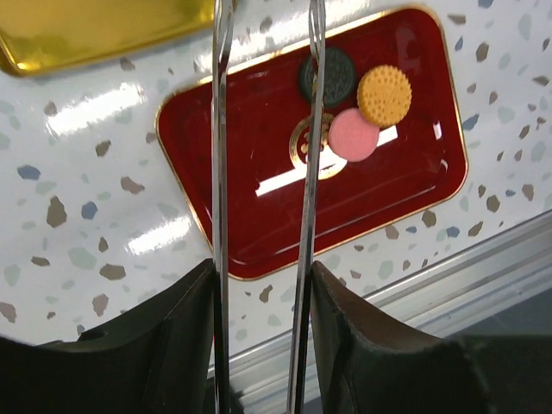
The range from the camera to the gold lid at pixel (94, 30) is 24.1 centimeters.
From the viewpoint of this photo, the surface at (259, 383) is 34.7 centimeters away.
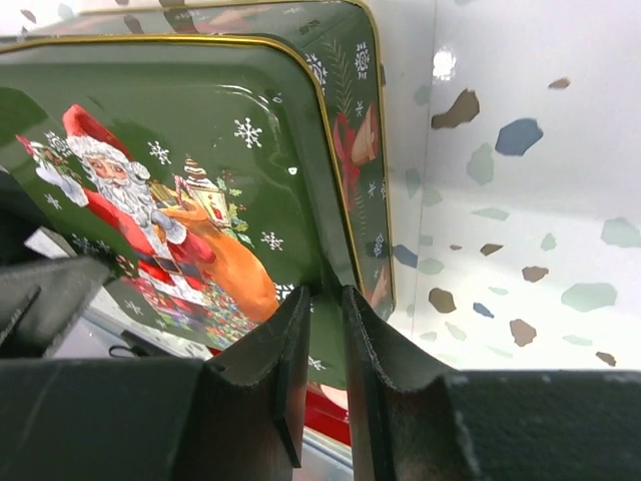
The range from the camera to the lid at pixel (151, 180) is 13.5 centimeters.
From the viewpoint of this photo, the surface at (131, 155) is 12.9 centimeters away.
